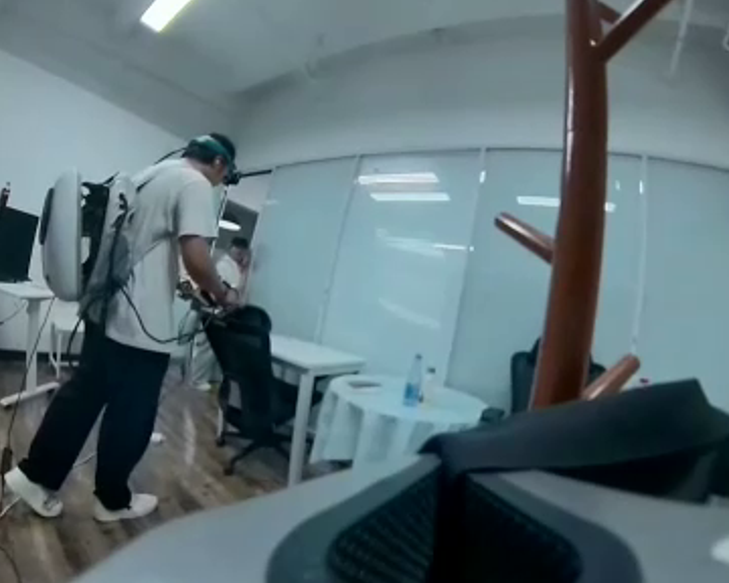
Camera distance of the surface at column 365, row 152? In metres, please. Round it.
2.5

is the rack at column 582, row 167 nearer to camera compared to the surface at column 221, row 132
Yes or no?
Yes

Distance of the surface at column 284, row 256 from the lens? In metres, please. Round it.
2.8

